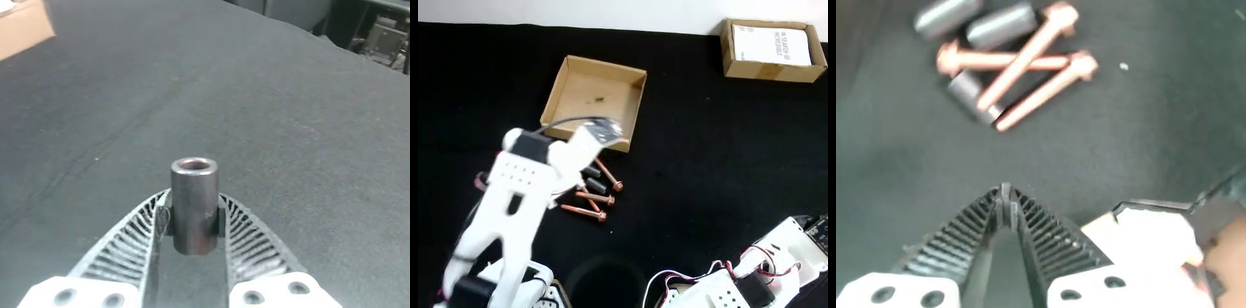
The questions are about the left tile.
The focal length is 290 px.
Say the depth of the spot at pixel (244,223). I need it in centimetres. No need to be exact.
~11 cm
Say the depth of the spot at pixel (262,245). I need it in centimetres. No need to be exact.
~10 cm
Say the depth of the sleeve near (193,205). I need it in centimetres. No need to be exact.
~12 cm
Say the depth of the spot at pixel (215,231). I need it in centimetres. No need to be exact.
~12 cm
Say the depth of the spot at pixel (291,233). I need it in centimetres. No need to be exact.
~23 cm
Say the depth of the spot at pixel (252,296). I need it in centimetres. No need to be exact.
~8 cm
